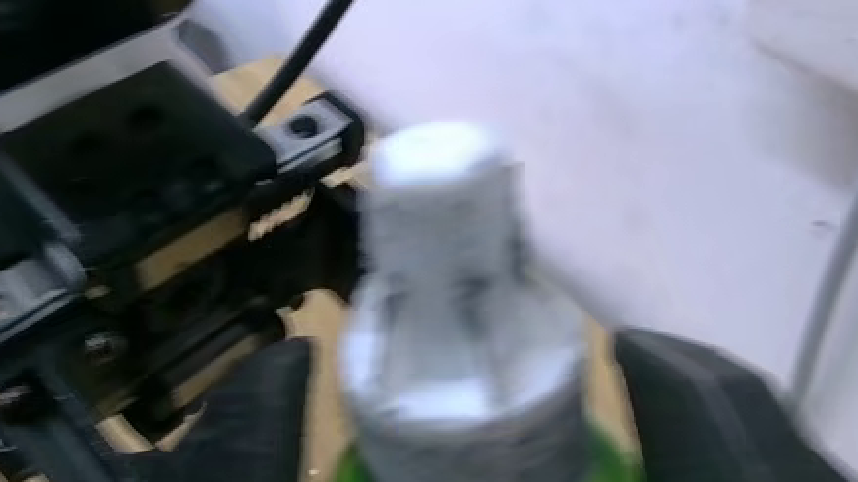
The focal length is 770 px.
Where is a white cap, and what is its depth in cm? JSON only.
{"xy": [463, 349], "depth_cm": 8.7}
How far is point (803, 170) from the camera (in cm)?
27.1
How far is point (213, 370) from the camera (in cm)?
15.0
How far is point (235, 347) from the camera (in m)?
0.154
